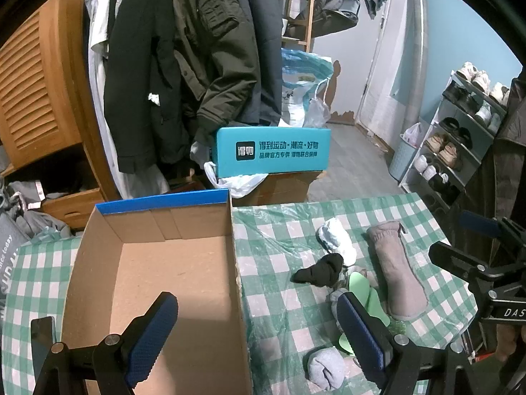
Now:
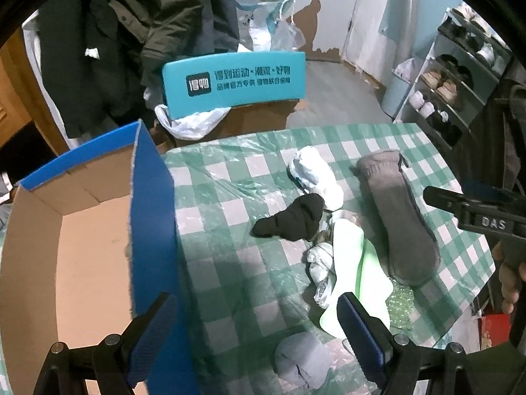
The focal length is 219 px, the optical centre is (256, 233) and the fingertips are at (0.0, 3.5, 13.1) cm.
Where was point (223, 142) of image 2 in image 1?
[270, 208]
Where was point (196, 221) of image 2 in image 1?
[252, 267]
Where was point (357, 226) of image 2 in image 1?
[365, 277]
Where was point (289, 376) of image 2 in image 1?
[317, 379]
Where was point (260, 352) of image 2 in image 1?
[296, 363]
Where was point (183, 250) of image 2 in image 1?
[243, 287]
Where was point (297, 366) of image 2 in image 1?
[323, 370]
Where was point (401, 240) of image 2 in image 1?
[397, 288]
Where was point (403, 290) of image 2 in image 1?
[397, 323]
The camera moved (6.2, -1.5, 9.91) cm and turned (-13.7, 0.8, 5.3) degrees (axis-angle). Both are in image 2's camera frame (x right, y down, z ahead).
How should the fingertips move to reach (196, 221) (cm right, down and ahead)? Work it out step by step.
Match in image 1: (252, 267)
Lens distortion: small
With the camera's turn undone = (252, 267) rotated by (13.7, -0.8, -5.3) degrees = (250, 215)
Disparity in x = 250 - 196 = 54 px
Pixels from centre = 250 - 256 = -6 px
Depth = (focal length * move right - pixels from centre * move ahead) / disparity = (219 * 6.2 - (-6) * 9.91) / 54 = (1357.8 - (-59.46)) / 54 = 1417.26 / 54 = 26.2 cm
Right of the camera = (x - centre x) * depth / focal length = (196 - 256) * 26.2 / 219 = -7.2 cm
Down from the camera = (y - centre y) * depth / focal length = (221 - 233) * 26.2 / 219 = -1.4 cm
Offset = (right, down, depth) - fingertips = (-7.2, -1.4, 26.2) - (0.0, 3.5, 13.1) = (-7.2, -4.9, 13.1) cm
Between the fingers? no
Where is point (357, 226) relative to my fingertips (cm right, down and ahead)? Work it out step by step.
Match in image 1: (365, 277)
Lens distortion: too large to triangulate
Estimated depth ≈ 27.5 cm
Right of the camera ≈ 13.8 cm
Down from the camera ≈ -1.0 cm
Offset = (right, down, depth) - fingertips = (13.8, -1.0, 27.5) - (0.0, 3.5, 13.1) = (13.8, -4.5, 14.4) cm
Between the fingers? no
